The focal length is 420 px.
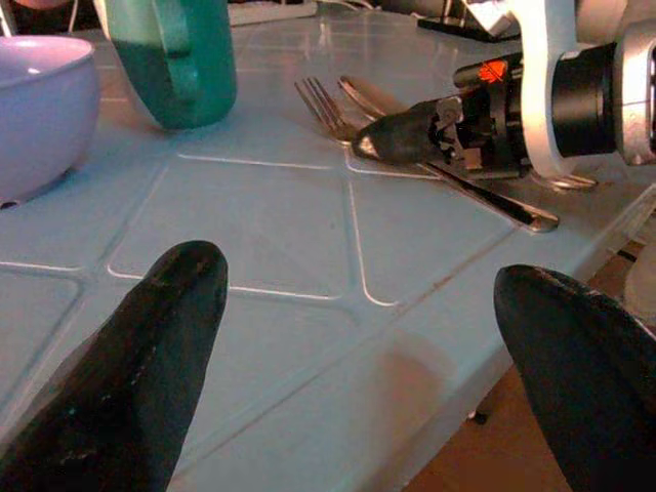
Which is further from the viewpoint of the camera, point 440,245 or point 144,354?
point 440,245

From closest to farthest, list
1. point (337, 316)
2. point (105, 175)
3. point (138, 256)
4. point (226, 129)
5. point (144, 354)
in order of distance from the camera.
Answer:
point (144, 354) < point (337, 316) < point (138, 256) < point (105, 175) < point (226, 129)

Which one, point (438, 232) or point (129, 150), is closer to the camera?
point (438, 232)

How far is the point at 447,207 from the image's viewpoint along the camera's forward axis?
0.205 meters

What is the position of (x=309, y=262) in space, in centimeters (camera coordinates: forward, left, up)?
(17.3, 0.8, -0.7)

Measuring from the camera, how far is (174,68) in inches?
9.58

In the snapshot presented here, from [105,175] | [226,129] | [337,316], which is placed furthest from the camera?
[226,129]

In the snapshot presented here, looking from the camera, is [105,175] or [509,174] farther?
[105,175]

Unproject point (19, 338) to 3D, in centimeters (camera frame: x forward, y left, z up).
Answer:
(14.3, 10.6, -3.2)

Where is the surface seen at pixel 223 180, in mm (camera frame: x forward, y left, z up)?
(230, 58, 36)

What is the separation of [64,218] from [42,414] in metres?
0.177

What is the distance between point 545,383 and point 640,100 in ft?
0.421

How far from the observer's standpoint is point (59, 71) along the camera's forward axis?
18.4cm

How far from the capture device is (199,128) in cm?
28.9

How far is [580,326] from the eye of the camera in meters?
0.070

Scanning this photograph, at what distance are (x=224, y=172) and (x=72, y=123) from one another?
0.255ft

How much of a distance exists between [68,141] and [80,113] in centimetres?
1.6

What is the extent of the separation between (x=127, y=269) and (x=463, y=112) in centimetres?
16.3

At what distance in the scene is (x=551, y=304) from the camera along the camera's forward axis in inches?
3.08

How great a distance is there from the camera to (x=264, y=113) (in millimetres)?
313

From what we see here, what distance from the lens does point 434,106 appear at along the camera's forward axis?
0.210m

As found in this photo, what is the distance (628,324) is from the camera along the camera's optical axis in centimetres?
6.8

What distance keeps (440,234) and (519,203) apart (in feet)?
0.169
